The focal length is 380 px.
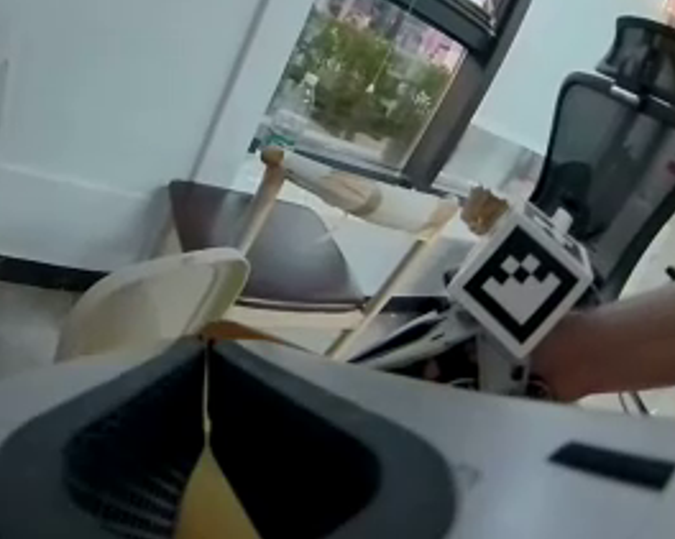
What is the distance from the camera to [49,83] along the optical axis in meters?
0.518

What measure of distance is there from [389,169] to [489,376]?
4.790ft

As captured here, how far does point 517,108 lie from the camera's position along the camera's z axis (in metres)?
1.793

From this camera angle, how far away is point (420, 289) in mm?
1666

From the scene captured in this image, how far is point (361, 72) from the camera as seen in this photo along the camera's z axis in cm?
126.3

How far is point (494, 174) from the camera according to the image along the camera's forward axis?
2.094 m

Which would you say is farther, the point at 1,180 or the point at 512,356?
the point at 1,180

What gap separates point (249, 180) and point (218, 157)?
15.2 cm

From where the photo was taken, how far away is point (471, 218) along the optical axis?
5.772ft

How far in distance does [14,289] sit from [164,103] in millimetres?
620

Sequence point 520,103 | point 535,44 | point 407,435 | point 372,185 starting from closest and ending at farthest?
point 407,435 < point 372,185 < point 535,44 < point 520,103

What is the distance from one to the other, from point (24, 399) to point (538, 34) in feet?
6.707

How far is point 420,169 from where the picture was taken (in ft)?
5.380

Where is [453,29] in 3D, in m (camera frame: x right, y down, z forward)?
(0.458, -0.794, 1.223)

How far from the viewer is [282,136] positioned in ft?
3.174

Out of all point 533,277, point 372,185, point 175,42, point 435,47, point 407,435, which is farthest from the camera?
point 435,47

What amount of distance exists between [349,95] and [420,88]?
0.327 meters

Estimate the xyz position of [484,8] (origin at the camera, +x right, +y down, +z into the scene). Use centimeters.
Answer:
(63.6, -93.9, 131.3)

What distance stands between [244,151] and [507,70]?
1.363m

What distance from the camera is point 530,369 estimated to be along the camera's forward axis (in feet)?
0.844

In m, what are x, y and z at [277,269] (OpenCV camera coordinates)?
(-0.108, 0.002, 0.726)

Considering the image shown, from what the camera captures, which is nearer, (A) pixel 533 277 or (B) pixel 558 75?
(A) pixel 533 277

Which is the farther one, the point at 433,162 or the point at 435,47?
the point at 433,162
